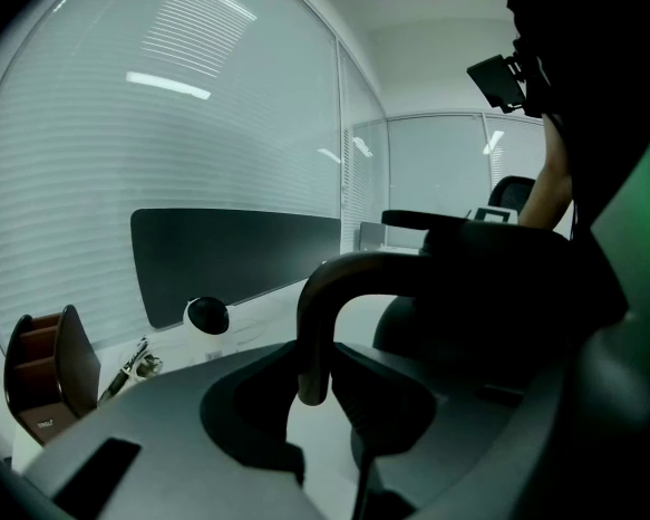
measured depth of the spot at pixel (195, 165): 30.3 cm
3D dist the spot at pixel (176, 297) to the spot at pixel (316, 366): 36.1 cm
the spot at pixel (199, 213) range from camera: 29.9 cm
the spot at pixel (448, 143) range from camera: 142.9 cm
